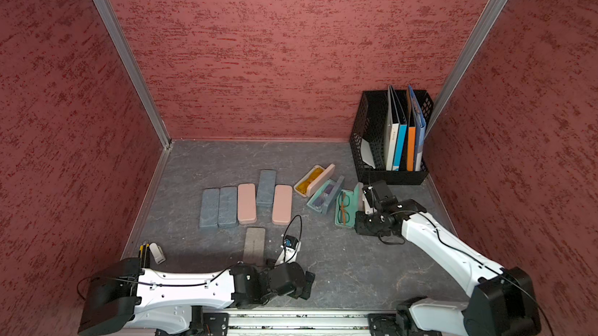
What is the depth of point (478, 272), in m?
0.443
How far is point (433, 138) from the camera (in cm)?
116.4
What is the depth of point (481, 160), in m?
0.880
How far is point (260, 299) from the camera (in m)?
0.566
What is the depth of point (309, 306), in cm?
79.2
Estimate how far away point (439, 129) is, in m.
1.110
